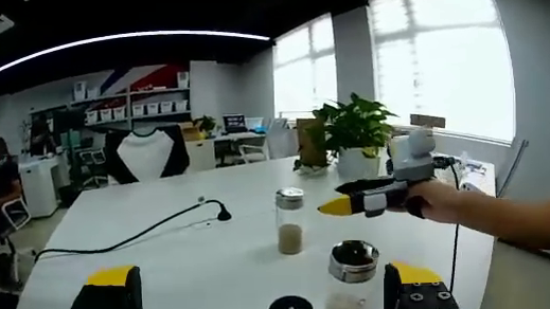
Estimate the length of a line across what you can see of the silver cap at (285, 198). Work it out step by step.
Actual size: about 5.0 cm
Edge pixels: (276, 198), (303, 198)
Size in pixels = 303 - 276 = 27 px
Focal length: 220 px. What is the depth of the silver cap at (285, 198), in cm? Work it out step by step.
Depth = focal length * actual size / size in pixels = 220 * 5.0 / 27 = 40.7 cm
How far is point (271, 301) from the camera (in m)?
0.294
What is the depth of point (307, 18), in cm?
296.7
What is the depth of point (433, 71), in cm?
165.2
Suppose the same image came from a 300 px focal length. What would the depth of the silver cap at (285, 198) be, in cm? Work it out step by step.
Depth = focal length * actual size / size in pixels = 300 * 5.0 / 27 = 55.6 cm
